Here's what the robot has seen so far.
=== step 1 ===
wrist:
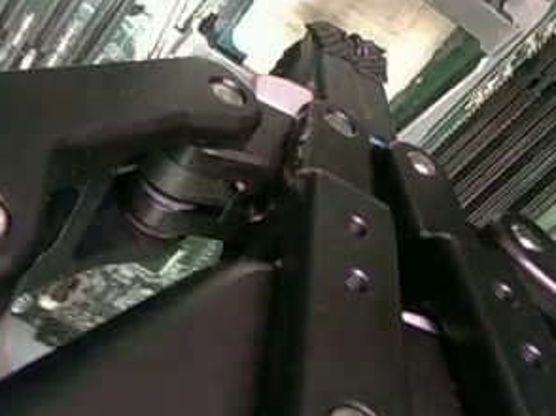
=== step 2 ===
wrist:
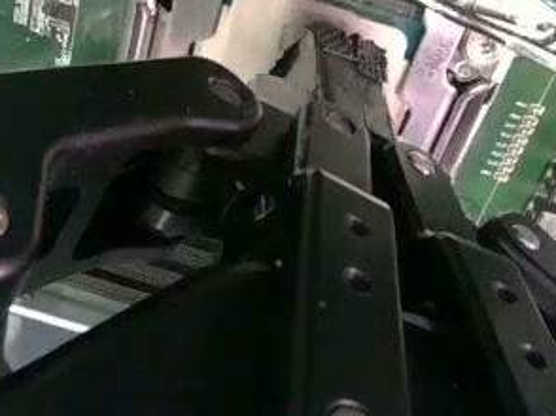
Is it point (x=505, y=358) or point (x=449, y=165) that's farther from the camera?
Point (x=449, y=165).
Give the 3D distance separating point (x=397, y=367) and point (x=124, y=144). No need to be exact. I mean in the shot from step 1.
That's roughly 43 millimeters.
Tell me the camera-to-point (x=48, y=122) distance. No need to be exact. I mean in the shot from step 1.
85 millimeters or so.
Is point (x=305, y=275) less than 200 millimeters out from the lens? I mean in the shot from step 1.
yep
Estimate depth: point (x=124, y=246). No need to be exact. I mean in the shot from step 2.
Close to 104 millimeters.
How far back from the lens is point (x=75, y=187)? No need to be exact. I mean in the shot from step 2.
91 millimeters or so.
